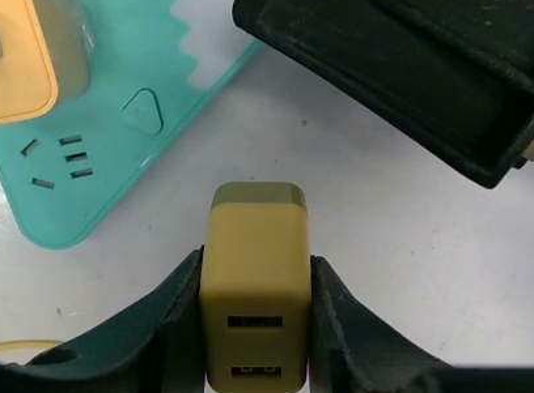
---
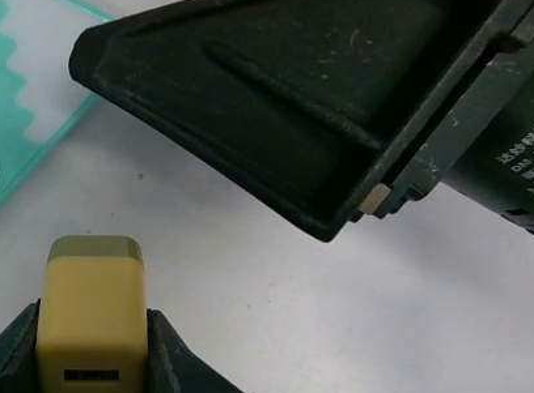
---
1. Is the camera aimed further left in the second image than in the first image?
No
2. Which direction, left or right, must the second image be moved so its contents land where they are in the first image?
Right
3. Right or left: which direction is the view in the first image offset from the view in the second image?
Left
